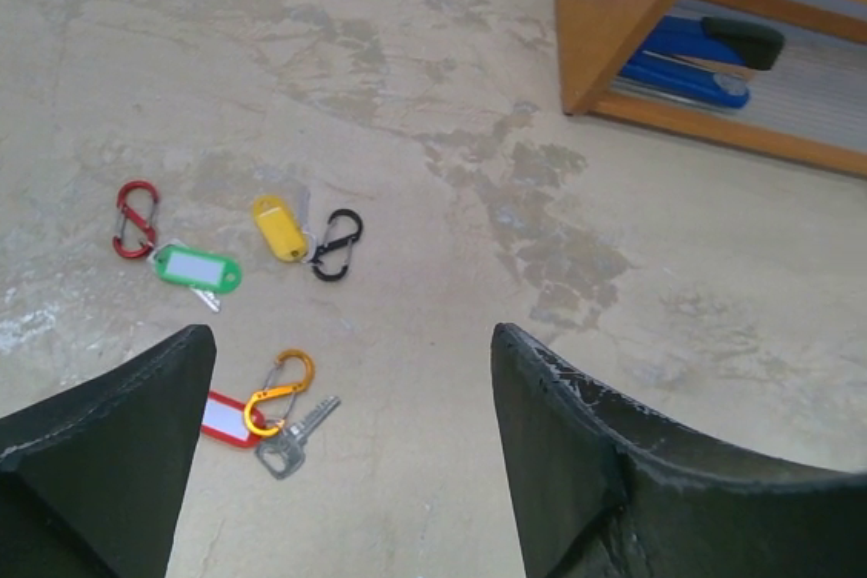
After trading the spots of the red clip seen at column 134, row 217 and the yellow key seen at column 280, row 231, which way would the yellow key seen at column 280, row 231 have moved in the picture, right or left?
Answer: Left
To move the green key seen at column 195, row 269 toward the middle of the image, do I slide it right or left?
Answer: Right
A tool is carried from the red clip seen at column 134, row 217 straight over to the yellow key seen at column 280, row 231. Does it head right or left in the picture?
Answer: Right
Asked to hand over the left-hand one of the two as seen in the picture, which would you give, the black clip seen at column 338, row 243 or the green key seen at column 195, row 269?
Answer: The green key
